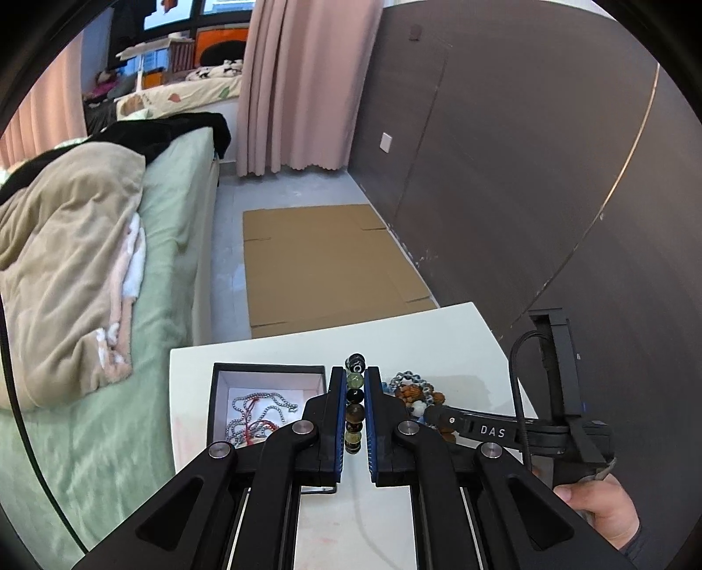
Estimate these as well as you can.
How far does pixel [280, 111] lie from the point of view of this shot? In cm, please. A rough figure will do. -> 112 cm
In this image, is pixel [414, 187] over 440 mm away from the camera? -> yes
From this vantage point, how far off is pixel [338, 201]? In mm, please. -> 1387 mm
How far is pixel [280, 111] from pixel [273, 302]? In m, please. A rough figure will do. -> 1.04 m
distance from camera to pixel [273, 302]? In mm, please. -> 898 mm
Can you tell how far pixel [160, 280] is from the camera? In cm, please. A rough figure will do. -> 35 cm
